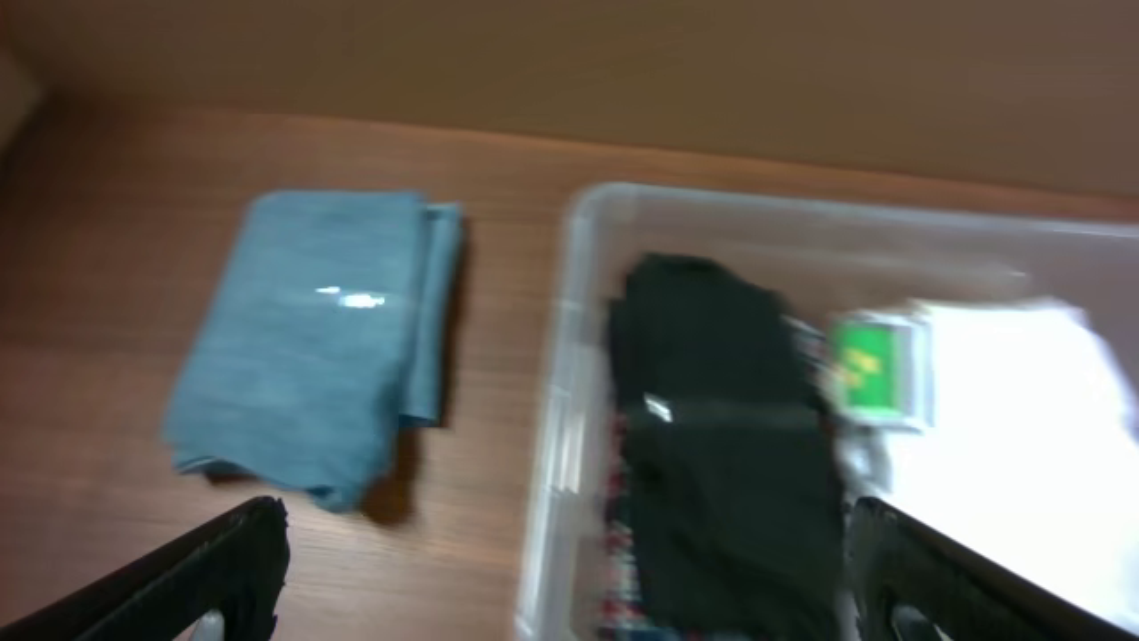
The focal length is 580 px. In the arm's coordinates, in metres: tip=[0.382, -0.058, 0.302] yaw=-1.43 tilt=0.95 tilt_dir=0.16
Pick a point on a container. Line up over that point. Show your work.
Container: at (848, 257)
Where the gripper would land: (574, 599)
Error right in the picture ≈ 0.177 m
Error up in the picture ≈ 0.202 m
Picture right, in the arm's axes = (cos(yaw), sin(yaw)) = (cos(-1.43), sin(-1.43)) = (0.140, -0.990)
Picture up, in the arm's axes = (-sin(yaw), cos(yaw)) = (0.990, 0.140)
Move = error right × picture right + error up × picture up = 0.177 × (0.140, -0.990) + 0.202 × (0.990, 0.140) = (0.225, -0.147) m
Target = tip + move = (0.382, -0.058) + (0.225, -0.147) = (0.607, -0.205) m
Distance to move = √(0.225² + (-0.147)²) = 0.269 m
Lined up already (within 0.02 m)? 0.269 ≥ 0.02, so no
